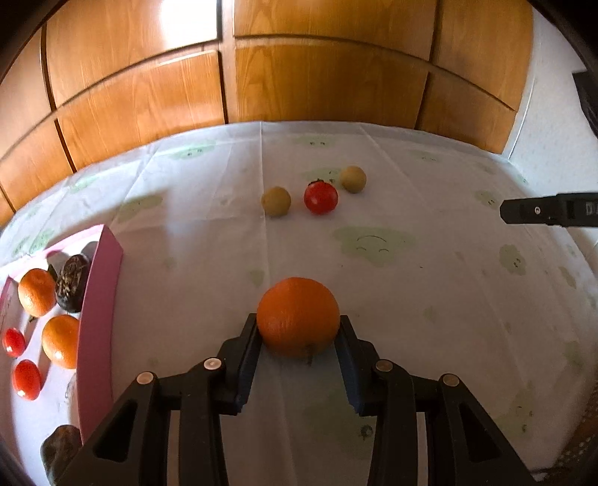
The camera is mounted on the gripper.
[request] Suppose the small red tomato @ (320, 196) and the orange @ (298, 313) traded spots. Would the small red tomato @ (320, 196) then be nearer the camera than the orange @ (298, 313)?
[reply] yes
[request] If this were one lens of a stereo pair, which would show the larger disparity between left and right images: the orange @ (298, 313) or the small red tomato @ (320, 196)?
[reply] the orange
[request] If the photo were a map with north at the top, would the orange @ (298, 313) be north of the small red tomato @ (320, 196)?
[reply] no
[request] Scanning this photo from top to bottom, which do you reach first, the small red tomato @ (320, 196) or the orange @ (298, 313)?
[reply] the small red tomato
